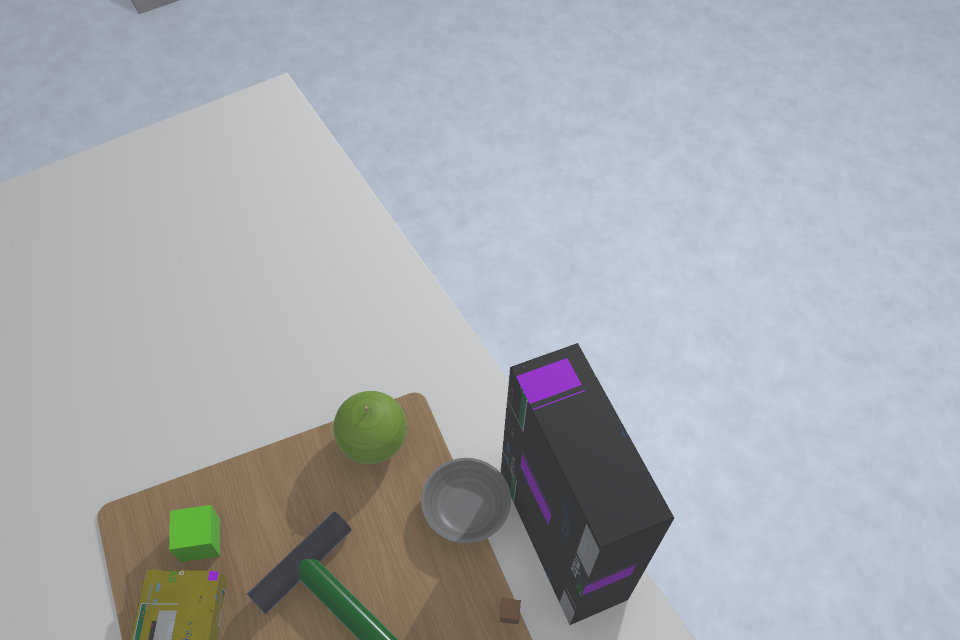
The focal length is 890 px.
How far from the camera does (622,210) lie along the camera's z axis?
7.455ft

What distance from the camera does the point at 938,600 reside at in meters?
1.750

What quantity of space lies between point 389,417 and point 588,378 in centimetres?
24.2

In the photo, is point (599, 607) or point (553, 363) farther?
point (599, 607)

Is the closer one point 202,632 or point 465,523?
point 202,632

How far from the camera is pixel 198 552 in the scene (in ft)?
2.812

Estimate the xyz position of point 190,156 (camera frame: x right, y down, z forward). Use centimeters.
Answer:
(-37.7, -21.3, 116.1)

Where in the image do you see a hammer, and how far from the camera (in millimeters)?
(319,581), 838 millimeters

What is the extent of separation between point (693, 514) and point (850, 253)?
0.829m

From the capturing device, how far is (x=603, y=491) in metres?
0.682

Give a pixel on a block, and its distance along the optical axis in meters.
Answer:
(194,533), 0.847 meters

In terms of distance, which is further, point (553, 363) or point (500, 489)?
point (500, 489)

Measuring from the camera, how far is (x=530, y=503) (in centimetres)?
83.6

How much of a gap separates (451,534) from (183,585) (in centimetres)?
25.5

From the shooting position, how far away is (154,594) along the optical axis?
2.705 ft

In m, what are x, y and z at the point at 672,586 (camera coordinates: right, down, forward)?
(0.379, 0.525, 1.756)

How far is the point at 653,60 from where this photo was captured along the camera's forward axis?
257.8cm

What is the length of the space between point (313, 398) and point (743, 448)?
4.007ft

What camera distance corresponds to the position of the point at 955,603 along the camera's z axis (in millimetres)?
1748
